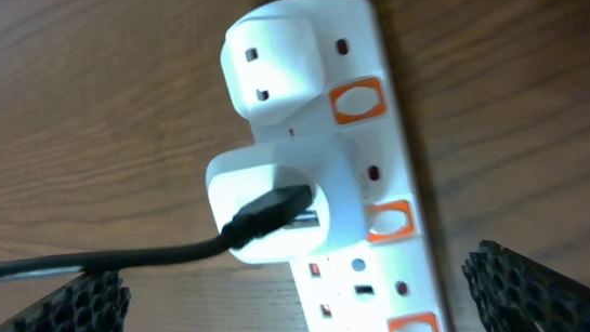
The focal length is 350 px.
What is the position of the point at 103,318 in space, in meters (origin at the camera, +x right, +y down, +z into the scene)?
(-0.050, 0.040, 0.090)

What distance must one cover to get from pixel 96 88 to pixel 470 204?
240 mm

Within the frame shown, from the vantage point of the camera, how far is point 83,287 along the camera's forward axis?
0.276 feet

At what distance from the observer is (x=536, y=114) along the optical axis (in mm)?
146

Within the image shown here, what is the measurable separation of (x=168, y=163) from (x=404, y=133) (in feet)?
0.484

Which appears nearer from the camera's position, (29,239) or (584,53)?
(584,53)

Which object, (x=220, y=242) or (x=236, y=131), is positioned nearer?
(x=220, y=242)

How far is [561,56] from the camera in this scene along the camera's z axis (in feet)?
0.453

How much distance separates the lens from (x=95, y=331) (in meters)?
0.087

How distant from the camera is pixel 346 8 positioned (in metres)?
0.139

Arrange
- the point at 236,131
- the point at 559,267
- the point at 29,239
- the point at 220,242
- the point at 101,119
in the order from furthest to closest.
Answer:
the point at 29,239 → the point at 101,119 → the point at 236,131 → the point at 559,267 → the point at 220,242

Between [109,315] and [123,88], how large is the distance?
17.3 cm

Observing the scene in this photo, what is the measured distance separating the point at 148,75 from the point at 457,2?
6.87 inches

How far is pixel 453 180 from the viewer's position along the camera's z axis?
0.539ft

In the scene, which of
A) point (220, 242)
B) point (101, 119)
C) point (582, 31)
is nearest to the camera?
point (220, 242)

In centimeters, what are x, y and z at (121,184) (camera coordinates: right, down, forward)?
(-12.5, 1.3, 24.9)

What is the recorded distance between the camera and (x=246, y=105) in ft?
0.533

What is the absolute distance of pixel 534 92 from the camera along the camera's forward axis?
144 millimetres

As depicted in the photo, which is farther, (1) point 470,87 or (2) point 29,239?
(2) point 29,239

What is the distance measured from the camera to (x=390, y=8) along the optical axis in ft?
0.510

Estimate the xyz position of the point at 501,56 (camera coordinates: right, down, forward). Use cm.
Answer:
(8.5, -4.5, 14.5)

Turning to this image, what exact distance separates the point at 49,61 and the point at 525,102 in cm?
29.8

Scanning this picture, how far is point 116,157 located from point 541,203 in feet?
0.822
